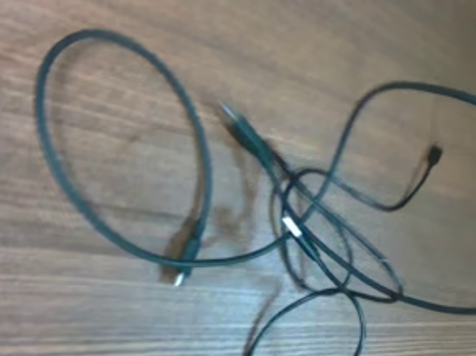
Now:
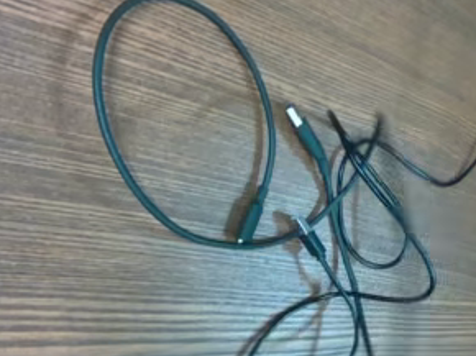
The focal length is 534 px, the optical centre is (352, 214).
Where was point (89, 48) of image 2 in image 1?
[19, 92]
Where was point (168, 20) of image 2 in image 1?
[102, 62]
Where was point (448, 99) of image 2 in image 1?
[389, 125]
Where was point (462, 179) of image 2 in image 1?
[406, 203]
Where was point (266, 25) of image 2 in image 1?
[202, 63]
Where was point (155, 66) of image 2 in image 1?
[89, 107]
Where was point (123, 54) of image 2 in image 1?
[56, 98]
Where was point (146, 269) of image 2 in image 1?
[87, 310]
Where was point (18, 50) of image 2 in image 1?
out of view
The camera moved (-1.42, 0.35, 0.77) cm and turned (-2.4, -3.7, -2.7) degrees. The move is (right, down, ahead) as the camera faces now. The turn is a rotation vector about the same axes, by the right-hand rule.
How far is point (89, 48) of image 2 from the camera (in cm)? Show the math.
Same point in image 1: (19, 92)
Lens distortion: small
Without the rotation = (19, 92) rotated by (2.4, 3.7, 2.7) degrees = (68, 59)
Parallax in x = 68 - 89 = -21 px
Pixels from centre = 68 - 352 = -284 px
Depth = (focal length × move right - pixels from centre × move ahead) / parallax = (534 × (-1.42) - (-284) × 0.77) / (-21) = (-758.28 - (-218.68)) / (-21) = -539.6 / (-21) = 25.7 cm
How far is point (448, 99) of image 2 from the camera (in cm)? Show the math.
Same point in image 1: (389, 125)
Lens distortion: small
Without the rotation = (389, 125) rotated by (2.4, 3.7, 2.7) degrees = (429, 104)
Parallax in x = 429 - 448 = -19 px
Pixels from centre = 429 - 352 = 77 px
Depth = (focal length × move right - pixels from centre × move ahead) / parallax = (534 × (-1.42) - 77 × 0.77) / (-19) = (-758.28 - 59.29) / (-19) = -817.57 / (-19) = 43.0 cm
